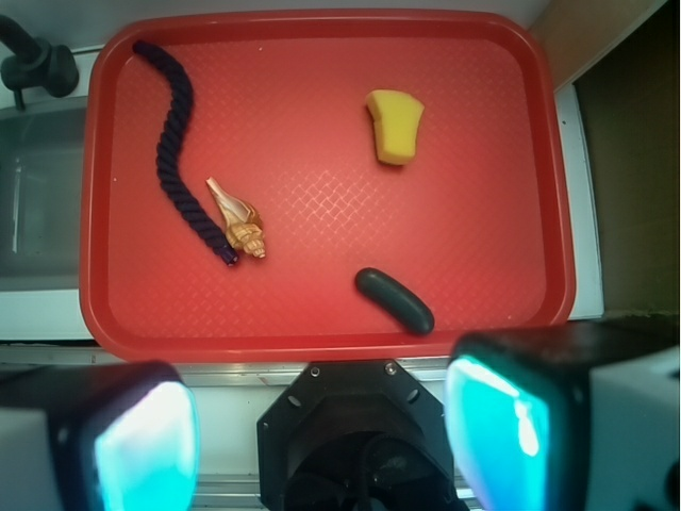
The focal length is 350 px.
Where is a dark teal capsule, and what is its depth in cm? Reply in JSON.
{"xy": [395, 300], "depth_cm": 27.1}
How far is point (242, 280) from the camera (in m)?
0.29
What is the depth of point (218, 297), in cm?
28.5
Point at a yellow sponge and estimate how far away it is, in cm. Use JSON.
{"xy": [395, 128], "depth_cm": 27.6}
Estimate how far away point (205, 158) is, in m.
0.30
